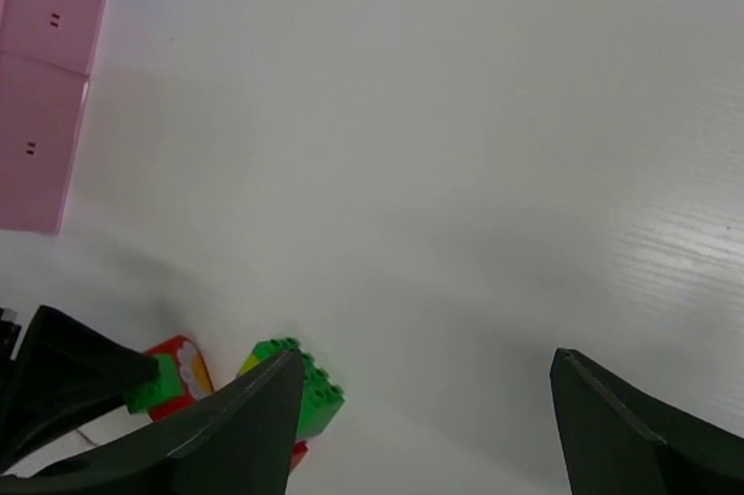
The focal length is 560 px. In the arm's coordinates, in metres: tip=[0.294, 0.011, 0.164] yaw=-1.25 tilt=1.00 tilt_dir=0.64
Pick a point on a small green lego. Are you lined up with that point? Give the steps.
Small green lego: at (152, 395)
Spot straight below the gripper: (573, 339)
Gap right in the picture: about -0.268 m
Gap up in the picture: about -0.037 m
Picture right, in the arm's axes = (cos(yaw), sin(yaw)) = (cos(-1.25), sin(-1.25)) = (0.315, -0.949)
Picture up, in the arm's axes = (-sin(yaw), cos(yaw)) = (0.949, 0.315)
Move = gap right * picture right + gap up * picture up = -0.268 * (0.315, -0.949) + (-0.037) * (0.949, 0.315) = (-0.120, 0.243) m
New position = tip + move = (0.294, 0.011) + (-0.120, 0.243) = (0.174, 0.254) m
Length of the move = sqrt((-0.120)^2 + 0.243^2) = 0.271 m
Lined up (within 0.02 m)? 0.271 >= 0.02, so no
